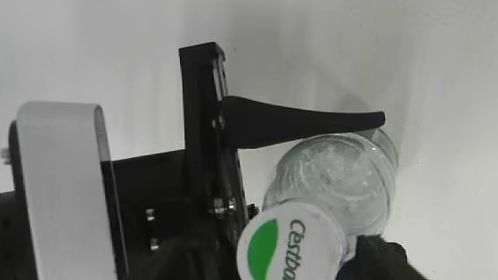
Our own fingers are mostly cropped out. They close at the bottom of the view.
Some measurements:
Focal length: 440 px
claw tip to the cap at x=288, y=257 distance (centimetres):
1.5
